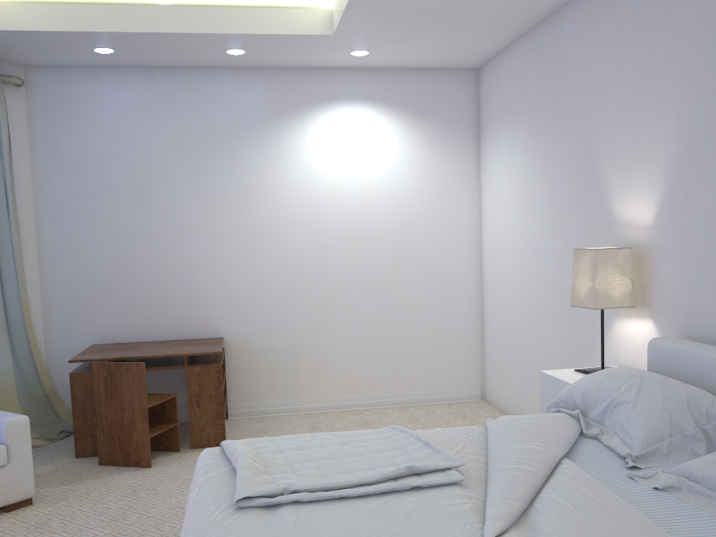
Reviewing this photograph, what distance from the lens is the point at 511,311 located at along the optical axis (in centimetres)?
500

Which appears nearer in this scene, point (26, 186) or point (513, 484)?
point (513, 484)

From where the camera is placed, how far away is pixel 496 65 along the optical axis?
514cm

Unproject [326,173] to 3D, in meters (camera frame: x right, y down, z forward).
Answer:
(-0.23, -0.69, 5.38)

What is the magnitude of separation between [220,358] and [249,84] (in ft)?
6.40

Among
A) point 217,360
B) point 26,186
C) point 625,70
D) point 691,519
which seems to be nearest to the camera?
point 691,519

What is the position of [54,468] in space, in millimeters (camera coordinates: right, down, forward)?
(-1762, 1161, 4233)

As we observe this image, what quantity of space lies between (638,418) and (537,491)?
0.62 m

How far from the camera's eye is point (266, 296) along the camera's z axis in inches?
210

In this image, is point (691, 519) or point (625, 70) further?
point (625, 70)

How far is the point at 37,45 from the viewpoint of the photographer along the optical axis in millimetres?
4573

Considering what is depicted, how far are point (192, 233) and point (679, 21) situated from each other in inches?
134

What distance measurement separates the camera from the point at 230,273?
5.29m

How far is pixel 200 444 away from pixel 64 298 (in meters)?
1.50

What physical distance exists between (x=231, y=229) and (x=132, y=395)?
5.08 ft

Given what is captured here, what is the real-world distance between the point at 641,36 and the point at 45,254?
3966mm

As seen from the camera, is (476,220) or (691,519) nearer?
(691,519)

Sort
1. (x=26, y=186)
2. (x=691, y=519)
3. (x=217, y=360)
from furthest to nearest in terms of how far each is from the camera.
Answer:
(x=26, y=186) → (x=217, y=360) → (x=691, y=519)

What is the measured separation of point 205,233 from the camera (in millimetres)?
5258

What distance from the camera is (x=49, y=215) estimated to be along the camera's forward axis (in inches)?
201

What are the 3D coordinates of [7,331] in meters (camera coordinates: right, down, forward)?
(-2.28, 0.42, 4.81)

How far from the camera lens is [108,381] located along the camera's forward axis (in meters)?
4.21

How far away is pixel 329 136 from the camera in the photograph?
5377mm
